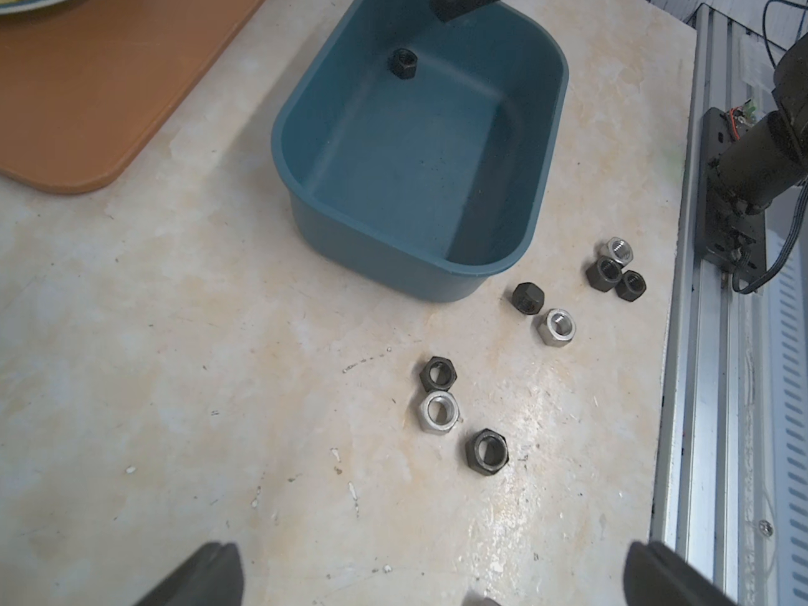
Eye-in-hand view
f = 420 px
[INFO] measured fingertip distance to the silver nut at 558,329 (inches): 10
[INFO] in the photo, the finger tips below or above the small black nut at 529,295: below
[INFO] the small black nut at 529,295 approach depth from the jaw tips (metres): 0.21
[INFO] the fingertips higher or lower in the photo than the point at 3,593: higher
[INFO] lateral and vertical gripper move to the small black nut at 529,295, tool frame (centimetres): right 8 and down 3
